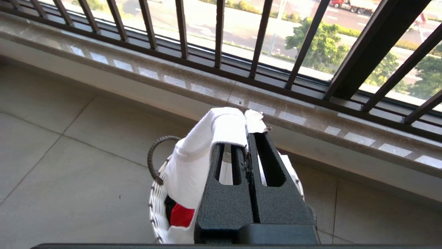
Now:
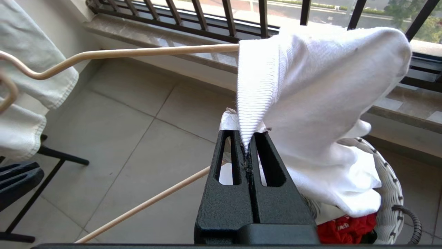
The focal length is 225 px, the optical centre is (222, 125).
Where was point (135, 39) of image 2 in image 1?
[41, 43]
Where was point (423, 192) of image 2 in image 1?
[323, 197]
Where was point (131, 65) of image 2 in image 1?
[36, 76]
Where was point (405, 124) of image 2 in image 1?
[306, 136]
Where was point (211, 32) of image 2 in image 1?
[132, 44]
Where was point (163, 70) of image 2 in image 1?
[77, 83]
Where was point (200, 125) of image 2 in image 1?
[117, 143]
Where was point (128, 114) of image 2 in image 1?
[25, 130]
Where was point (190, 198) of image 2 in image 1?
[99, 226]
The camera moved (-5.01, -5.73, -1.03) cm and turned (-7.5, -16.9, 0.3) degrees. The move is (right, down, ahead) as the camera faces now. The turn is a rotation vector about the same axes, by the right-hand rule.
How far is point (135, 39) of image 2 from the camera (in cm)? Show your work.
Same point in image 1: (41, 43)
Lens distortion: small
With the camera's turn undone = (41, 43) rotated by (7.5, 16.9, -0.3) degrees = (125, 26)
Disparity in y = 26 - 39 = -13 px
Pixels from centre = 26 - 125 = -99 px
Depth = (focal length · move down - pixels from centre · move ahead) / disparity = (225 · (-5.73) - (-99) · (-1.03)) / (-13) = (-1289.25 - 101.97) / (-13) = -1391.22 / (-13) = 107.0 cm
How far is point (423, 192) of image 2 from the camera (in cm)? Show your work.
Same point in image 1: (323, 197)
Lens distortion: small
With the camera's turn undone = (323, 197) rotated by (7.5, 16.9, -0.3) degrees = (412, 176)
Disparity in y = 176 - 192 = -16 px
Pixels from centre = 176 - 125 = 51 px
Depth = (focal length · move down - pixels from centre · move ahead) / disparity = (225 · (-5.73) - 51 · (-1.03)) / (-16) = (-1289.25 - (-52.53)) / (-16) = -1236.72 / (-16) = 77.3 cm
